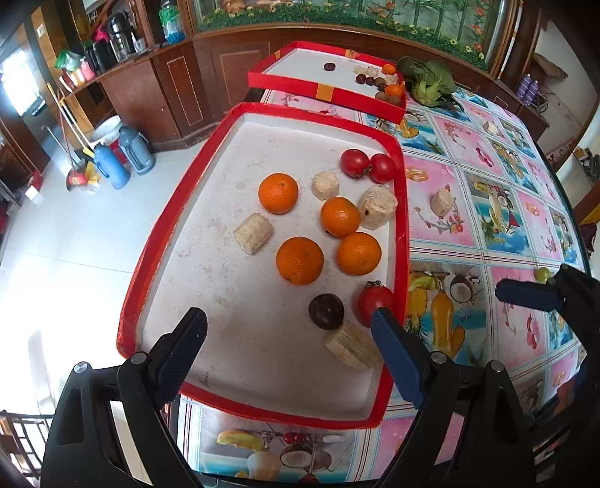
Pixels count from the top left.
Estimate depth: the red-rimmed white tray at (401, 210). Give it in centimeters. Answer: About 20.0cm from the camera.
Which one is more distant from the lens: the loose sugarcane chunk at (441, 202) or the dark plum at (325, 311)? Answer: Looks like the loose sugarcane chunk.
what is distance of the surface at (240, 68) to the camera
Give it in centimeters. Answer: About 100.0cm from the camera.
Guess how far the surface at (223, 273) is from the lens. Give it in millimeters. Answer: Estimated at 185mm.
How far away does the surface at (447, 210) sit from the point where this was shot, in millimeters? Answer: The surface at (447, 210) sits about 212mm away.
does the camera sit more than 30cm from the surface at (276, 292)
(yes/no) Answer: no
